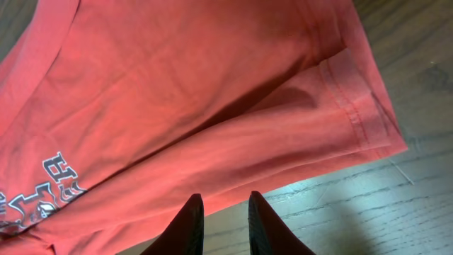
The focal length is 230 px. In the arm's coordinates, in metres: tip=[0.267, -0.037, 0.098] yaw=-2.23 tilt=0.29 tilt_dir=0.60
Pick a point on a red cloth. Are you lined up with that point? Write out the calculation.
Red cloth: pixel (175, 98)
Spot straight below the gripper: (258, 131)
Gap right in the image ≈ -0.078 m
Gap up in the image ≈ 0.018 m
Image right, in the arm's axes = (cos(yaw), sin(yaw)) = (cos(-2.23), sin(-2.23)) = (-0.612, -0.790)
Image up, in the arm's axes = (-sin(yaw), cos(yaw)) = (0.790, -0.612)
Move = gap right · image right + gap up · image up = -0.078 · (-0.612, -0.790) + 0.018 · (0.790, -0.612) = (0.062, 0.051) m
Target = tip + move = (0.267, -0.037) + (0.062, 0.051) = (0.329, 0.014) m
Distance to move = √(0.062² + 0.051²) = 0.080 m
Lined up (within 0.02 m)? 0.080 ≥ 0.02, so no
